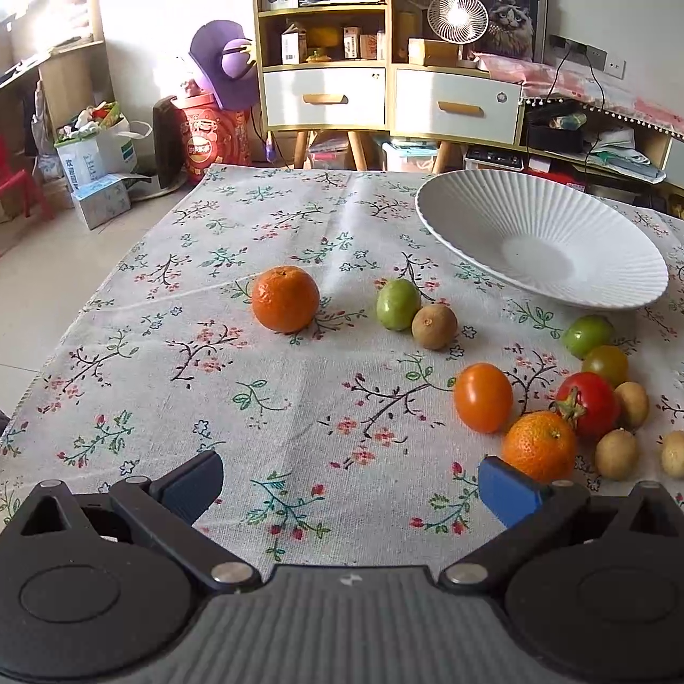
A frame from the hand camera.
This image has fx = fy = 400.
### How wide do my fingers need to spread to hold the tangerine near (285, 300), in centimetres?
Best guess: 4.1 centimetres.

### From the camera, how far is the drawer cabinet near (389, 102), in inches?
About 37.2 inches.

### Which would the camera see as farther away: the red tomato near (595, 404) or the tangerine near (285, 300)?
The farther one is the tangerine.

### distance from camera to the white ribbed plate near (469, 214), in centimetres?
Approximately 30.3 centimetres.

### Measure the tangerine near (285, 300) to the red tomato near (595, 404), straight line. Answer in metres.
Around 0.177 metres, point to point.

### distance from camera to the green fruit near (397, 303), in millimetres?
That's 231 millimetres.

